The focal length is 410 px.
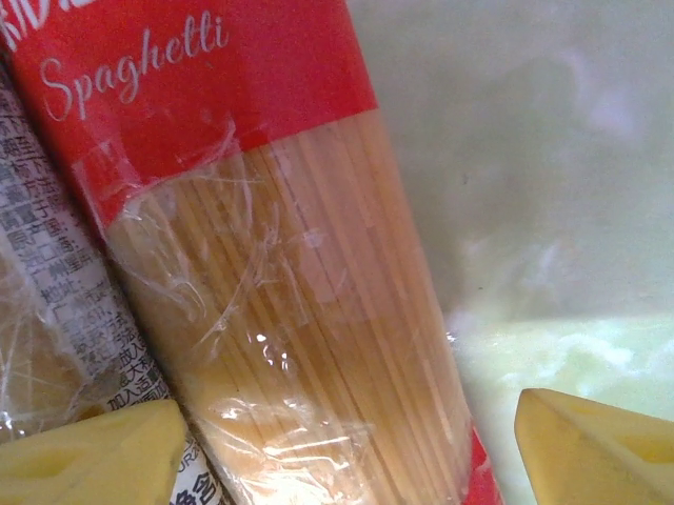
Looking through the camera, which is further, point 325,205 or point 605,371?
point 605,371

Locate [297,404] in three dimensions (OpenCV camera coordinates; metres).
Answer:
(-0.009, 0.032, 0.086)

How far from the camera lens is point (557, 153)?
10.0 centimetres

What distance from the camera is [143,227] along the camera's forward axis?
0.252 feet

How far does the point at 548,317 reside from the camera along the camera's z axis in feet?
0.372

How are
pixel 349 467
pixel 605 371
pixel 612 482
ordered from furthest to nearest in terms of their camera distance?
pixel 605 371, pixel 349 467, pixel 612 482

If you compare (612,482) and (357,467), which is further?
(357,467)

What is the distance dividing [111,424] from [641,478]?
87 mm

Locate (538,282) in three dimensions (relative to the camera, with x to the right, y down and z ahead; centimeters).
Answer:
(5.4, 0.8, 11.0)

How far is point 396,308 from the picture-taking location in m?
0.086

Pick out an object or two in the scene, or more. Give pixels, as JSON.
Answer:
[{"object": "red clear-windowed Spaghetti bag", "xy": [264, 264]}]

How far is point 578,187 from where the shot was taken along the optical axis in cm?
10.3

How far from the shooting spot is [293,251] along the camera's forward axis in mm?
78

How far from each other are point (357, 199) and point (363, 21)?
0.147 ft

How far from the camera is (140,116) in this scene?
0.235 ft

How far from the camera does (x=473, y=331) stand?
115 mm
